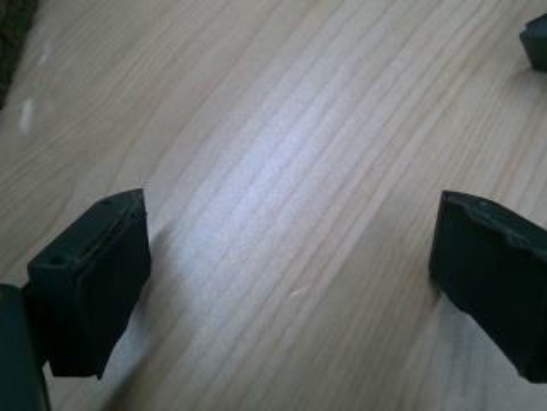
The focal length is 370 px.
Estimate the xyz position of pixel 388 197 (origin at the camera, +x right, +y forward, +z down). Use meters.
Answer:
(0.035, 0.116, -0.002)

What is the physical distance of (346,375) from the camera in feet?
0.314

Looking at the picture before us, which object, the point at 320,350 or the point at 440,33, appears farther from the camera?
the point at 440,33

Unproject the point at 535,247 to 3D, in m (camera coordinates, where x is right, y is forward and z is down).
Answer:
(0.045, 0.066, 0.007)

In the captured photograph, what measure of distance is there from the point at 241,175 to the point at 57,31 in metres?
0.097

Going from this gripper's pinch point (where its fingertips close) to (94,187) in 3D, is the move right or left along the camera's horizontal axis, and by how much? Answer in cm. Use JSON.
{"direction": "left", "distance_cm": 6.0}

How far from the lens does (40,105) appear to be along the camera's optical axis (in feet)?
0.410

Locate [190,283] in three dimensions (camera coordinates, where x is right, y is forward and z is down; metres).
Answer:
(-0.023, 0.103, 0.022)

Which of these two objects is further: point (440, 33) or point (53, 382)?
point (440, 33)

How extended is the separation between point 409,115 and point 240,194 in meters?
0.064

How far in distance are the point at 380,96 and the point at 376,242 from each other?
0.053 meters

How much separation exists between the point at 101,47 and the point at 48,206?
0.216 feet

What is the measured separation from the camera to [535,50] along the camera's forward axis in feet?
0.413

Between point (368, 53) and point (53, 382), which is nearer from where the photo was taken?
point (53, 382)

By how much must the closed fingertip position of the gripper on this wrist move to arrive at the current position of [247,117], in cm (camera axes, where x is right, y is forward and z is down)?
(-1.3, 1.3, -3.6)

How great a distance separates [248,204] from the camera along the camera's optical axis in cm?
11.3

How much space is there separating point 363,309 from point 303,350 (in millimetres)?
20

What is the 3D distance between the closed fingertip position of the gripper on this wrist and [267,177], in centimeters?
1.7

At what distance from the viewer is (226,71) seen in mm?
133

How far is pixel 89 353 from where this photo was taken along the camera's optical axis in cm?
6.3

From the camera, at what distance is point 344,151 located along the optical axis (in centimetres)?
12.1

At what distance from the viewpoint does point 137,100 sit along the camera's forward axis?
12.7 cm

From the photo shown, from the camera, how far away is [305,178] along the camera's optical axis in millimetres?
117

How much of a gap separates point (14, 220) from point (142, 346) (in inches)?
2.25

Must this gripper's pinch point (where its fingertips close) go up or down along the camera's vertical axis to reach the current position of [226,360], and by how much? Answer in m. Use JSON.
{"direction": "down", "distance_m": 0.034}
